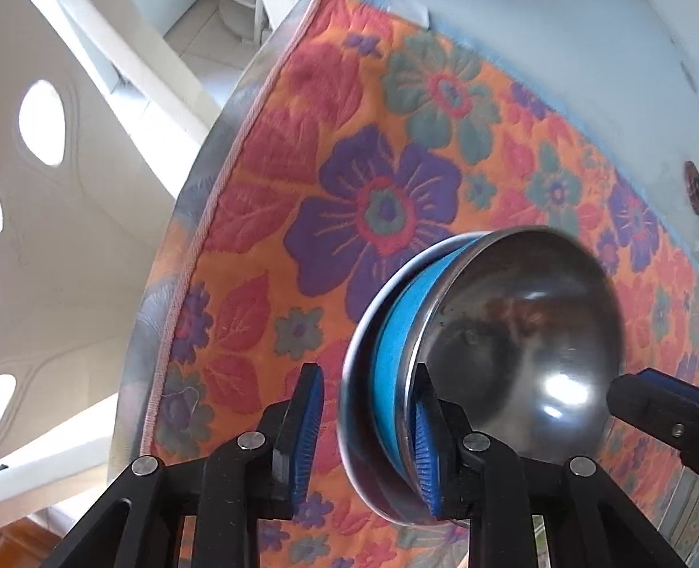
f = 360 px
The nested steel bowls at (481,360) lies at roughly 145 millimetres from the camera.
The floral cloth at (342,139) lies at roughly 193 millimetres from the camera.
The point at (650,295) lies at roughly 283 millimetres from the camera.
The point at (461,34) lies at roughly 228 millimetres from the camera.
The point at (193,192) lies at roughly 181 millimetres from the camera.
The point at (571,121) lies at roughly 257 millimetres from the camera.
